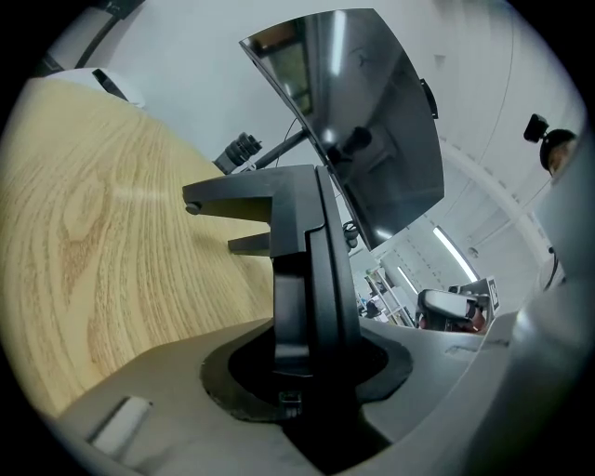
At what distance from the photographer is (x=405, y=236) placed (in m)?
3.12

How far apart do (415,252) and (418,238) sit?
35.8cm

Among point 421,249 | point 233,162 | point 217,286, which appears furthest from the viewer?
point 421,249

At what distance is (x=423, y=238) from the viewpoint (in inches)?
107.37

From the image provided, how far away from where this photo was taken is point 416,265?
9.362ft

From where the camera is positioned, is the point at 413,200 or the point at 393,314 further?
the point at 393,314

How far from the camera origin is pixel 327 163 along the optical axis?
0.53m

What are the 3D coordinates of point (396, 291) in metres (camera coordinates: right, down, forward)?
(2.450, 1.341, 3.020)

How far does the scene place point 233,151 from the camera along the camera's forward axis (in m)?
0.37

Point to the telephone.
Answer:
(311, 271)

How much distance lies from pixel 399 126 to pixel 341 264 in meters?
0.76

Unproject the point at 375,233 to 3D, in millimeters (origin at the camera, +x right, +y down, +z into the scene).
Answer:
(429, -28, 742)

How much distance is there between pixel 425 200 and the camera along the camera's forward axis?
2.138 feet

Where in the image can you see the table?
(101, 243)

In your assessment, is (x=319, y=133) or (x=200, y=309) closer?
(x=200, y=309)

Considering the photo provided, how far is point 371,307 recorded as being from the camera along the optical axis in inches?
109.52

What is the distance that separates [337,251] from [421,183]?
888 mm

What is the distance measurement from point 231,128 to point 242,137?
420mm

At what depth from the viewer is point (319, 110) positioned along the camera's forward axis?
1.319 feet
